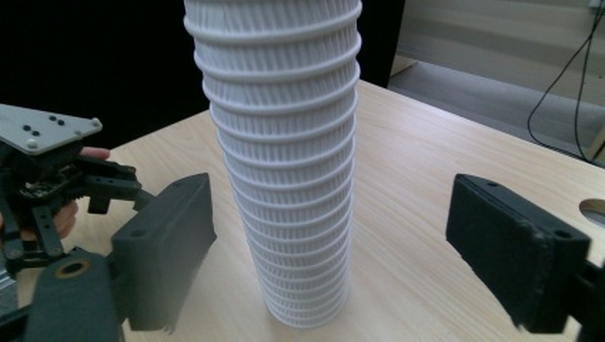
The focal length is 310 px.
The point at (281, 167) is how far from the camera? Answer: 15.6 centimeters from the camera.
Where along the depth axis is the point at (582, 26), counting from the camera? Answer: Depth: 113.4 centimeters.
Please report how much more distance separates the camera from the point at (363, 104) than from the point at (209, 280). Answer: 24.4 centimeters.
